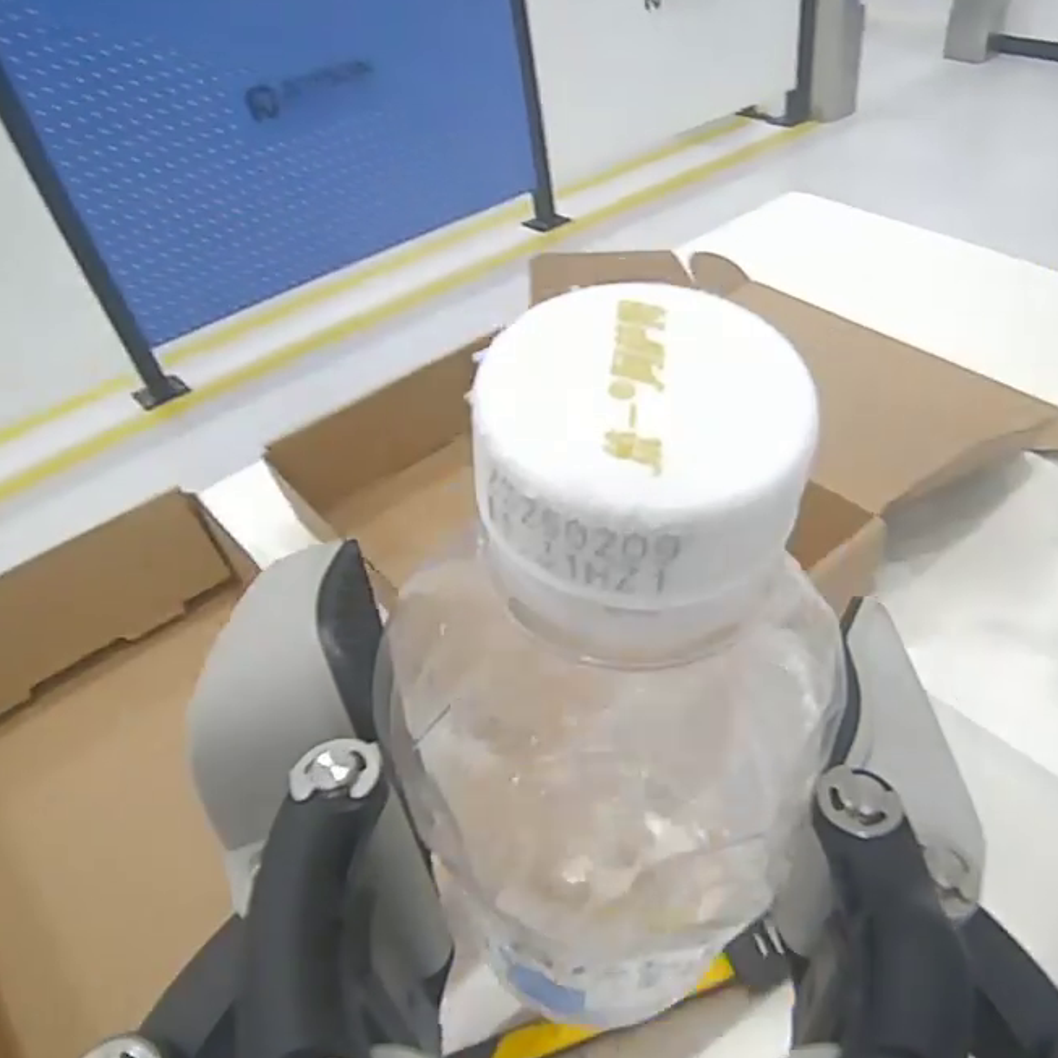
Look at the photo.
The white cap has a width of 3.4 cm.
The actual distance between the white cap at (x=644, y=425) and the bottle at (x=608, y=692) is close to 3.2 cm.
